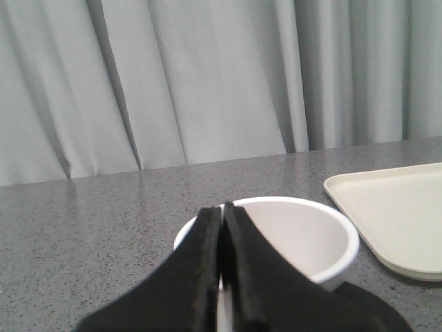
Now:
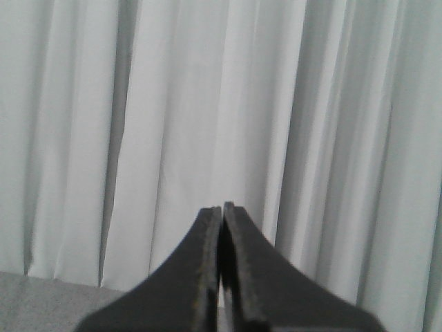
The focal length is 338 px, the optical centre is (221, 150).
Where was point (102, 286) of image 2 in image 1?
[143, 168]
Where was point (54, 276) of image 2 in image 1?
[96, 172]
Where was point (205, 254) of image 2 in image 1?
on the gripper
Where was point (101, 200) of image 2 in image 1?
[110, 88]
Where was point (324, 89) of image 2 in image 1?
out of view
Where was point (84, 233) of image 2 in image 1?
[106, 125]
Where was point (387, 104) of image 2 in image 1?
out of view
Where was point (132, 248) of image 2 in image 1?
[157, 126]
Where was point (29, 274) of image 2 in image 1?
[72, 177]
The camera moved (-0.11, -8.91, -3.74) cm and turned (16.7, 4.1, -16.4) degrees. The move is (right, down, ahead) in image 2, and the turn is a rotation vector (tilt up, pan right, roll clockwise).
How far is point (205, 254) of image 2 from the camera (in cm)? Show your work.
Match in image 1: it moves with the camera, so can't triangulate
Depth ~ 8.4 cm
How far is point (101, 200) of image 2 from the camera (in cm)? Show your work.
Match in image 1: (110, 88)
Lens distortion: small
Corrected for the turn = (110, 88) rotated by (-16.7, -4.1, 16.4) degrees = (94, 153)
Shift in y = 153 - 200 = -47 px
Pixels from centre = 153 - 150 = 3 px
Depth = (focal length * move down - pixels from centre * move ahead) / shift = (338 * (-8.91) - 3 * (-3.74)) / (-47) = (-3011.58 - (-11.22)) / (-47) = -3000.36 / (-47) = 63.8 cm
